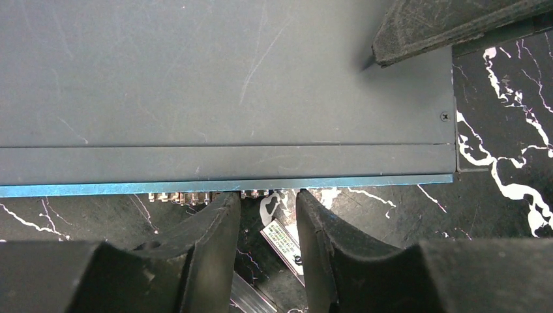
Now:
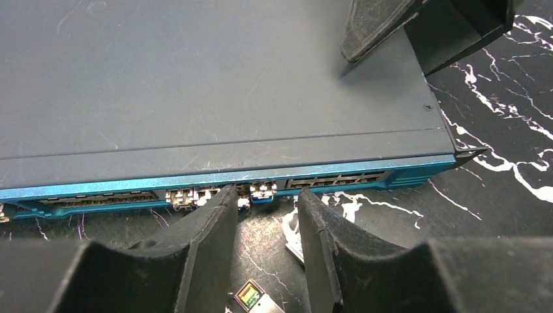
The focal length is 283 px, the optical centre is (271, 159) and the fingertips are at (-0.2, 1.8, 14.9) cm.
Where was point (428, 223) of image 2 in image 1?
[398, 213]
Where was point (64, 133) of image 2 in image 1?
[14, 117]
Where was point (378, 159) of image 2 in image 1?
[378, 175]
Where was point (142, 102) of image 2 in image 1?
[113, 80]
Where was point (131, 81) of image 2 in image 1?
[95, 46]
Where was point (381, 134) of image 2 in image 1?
[387, 146]
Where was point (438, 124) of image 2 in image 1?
[449, 139]
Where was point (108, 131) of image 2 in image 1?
[73, 119]
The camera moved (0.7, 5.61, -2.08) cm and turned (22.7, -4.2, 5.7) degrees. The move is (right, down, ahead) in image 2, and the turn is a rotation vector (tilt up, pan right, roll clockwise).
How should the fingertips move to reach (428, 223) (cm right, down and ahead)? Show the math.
Match in image 1: (398, 213)
Lens distortion: small
Corrected for the turn = (398, 213) rotated by (-22.7, 4.2, -5.7) degrees = (461, 333)
Disparity in y = 333 − 223 = 110 px
Pixels from centre = 333 − 159 = 174 px
Depth = (focal length × move down − pixels from centre × move ahead) ÷ disparity = (283 × 5.61 − 174 × (-2.08)) ÷ 110 = (1587.63 − (-361.92)) ÷ 110 = 1949.55 ÷ 110 = 17.7 cm
Right of the camera = (x − centre x) × depth ÷ focal length = (428 − 271) × 17.7 ÷ 283 = 9.8 cm
Down from the camera = (y − centre y) × depth ÷ focal length = (223 − 159) × 17.7 ÷ 283 = 4.0 cm
From the fingertips = (right, down, depth) − fingertips = (9.8, 4.0, 17.7) − (-0.2, 1.8, 14.9) = (10.0, 2.2, 2.8) cm
If I closed now, would that point be between the fingertips? no
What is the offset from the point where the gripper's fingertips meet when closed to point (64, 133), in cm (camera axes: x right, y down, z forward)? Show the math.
Match in image 1: (14, 117)
Lens distortion: small
Corrected for the turn = (14, 117) rotated by (-22.7, 4.2, -5.7) degrees = (44, 255)
Disparity in y = 255 − 133 = 122 px
Pixels from centre = 255 − 159 = 96 px
Depth = (focal length × move down − pixels from centre × move ahead) ÷ disparity = (283 × 5.61 − 96 × (-2.08)) ÷ 122 = (1587.63 − (-199.68)) ÷ 122 = 1787.31 ÷ 122 = 14.7 cm
Right of the camera ≈ -10.9 cm
Down from the camera ≈ -1.4 cm
From the fingertips = (right, down, depth) − fingertips = (-10.9, -1.4, 14.7) − (-0.2, 1.8, 14.9) = (-10.7, -3.2, -0.2) cm
If I closed now, would that point be between the fingertips? no
